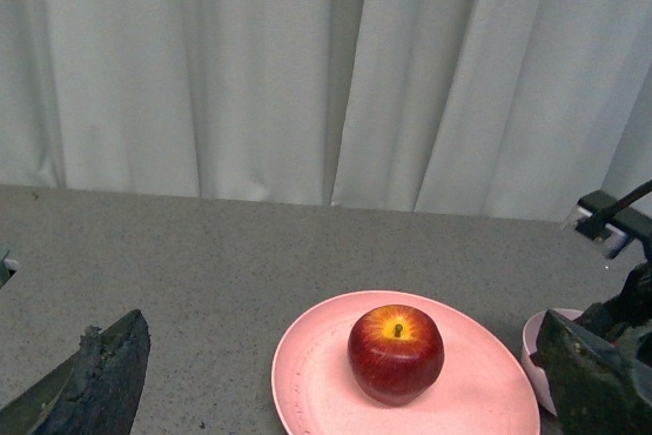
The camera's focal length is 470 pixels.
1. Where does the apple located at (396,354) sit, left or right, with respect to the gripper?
Right, as far as I can tell.
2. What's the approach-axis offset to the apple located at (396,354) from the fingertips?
196 millimeters more.
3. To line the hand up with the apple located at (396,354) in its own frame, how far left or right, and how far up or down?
Move the gripper 70 millimeters to the right and 197 millimeters down.
